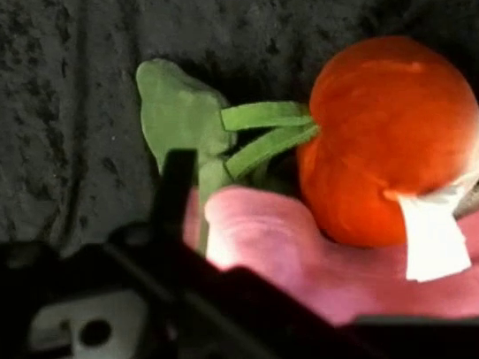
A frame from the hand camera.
Tell me the width of the orange plush toy in the real world. Give it in meters.
Answer:
~0.075 m
How far off is the orange plush toy from whoever took this picture (meters)?
Answer:
~0.220 m
